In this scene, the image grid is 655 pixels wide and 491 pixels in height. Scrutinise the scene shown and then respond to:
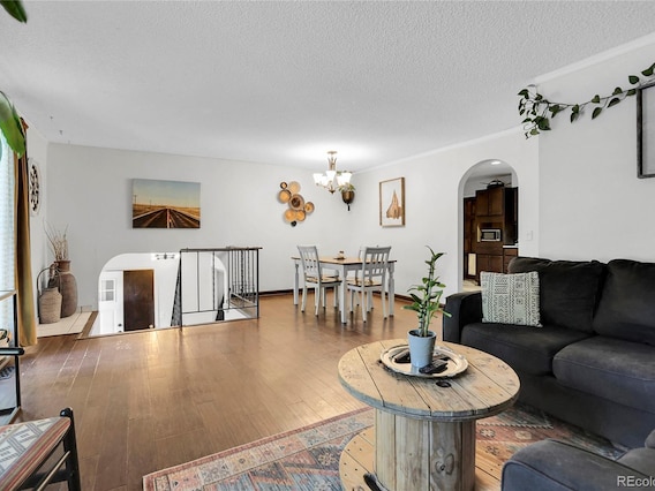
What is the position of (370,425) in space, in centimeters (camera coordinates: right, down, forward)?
(24, 102, 208)

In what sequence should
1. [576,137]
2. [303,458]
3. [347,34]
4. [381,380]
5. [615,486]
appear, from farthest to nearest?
[576,137] → [347,34] → [303,458] → [381,380] → [615,486]

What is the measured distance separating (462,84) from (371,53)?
0.98 meters

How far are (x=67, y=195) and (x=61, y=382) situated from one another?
332 cm

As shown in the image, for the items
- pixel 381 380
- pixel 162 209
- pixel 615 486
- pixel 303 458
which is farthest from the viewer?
pixel 162 209

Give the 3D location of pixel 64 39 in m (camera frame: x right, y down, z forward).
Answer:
(-1.66, -1.30, 2.29)

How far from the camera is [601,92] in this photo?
2678mm

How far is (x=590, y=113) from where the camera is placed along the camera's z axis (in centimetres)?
275

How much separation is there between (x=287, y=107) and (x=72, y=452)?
311 centimetres

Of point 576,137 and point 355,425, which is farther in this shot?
point 576,137

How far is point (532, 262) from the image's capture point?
2.85 m

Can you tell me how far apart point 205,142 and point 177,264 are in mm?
2405

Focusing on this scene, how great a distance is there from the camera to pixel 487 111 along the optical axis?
12.3 feet

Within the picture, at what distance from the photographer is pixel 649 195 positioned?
245cm

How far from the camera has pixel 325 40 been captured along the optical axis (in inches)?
93.6

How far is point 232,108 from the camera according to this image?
360 centimetres

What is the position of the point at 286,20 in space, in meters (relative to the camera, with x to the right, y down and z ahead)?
(-0.24, -1.32, 2.15)

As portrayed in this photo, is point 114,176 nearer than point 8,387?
No

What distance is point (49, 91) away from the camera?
10.2 feet

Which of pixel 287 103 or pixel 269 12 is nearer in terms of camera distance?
pixel 269 12

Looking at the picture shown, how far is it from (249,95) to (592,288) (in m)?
3.02

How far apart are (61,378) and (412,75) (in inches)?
140

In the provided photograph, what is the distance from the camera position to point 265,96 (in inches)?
129
